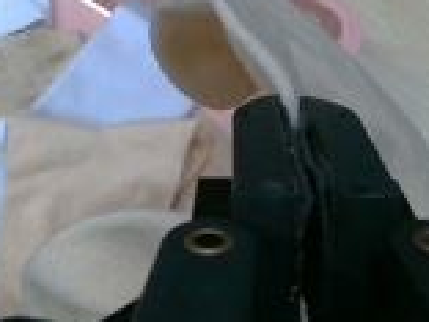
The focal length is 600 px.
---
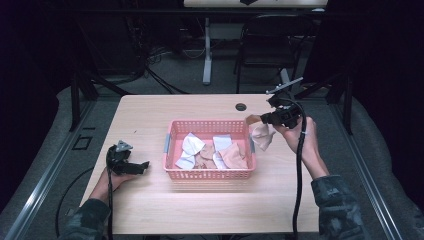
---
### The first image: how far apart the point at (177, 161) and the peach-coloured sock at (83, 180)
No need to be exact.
~5 cm

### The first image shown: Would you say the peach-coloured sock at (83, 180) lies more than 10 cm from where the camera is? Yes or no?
yes

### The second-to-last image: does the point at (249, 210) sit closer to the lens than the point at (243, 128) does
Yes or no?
yes

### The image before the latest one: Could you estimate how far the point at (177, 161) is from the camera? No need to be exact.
~29 cm

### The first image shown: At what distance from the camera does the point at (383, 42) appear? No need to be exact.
~34 cm

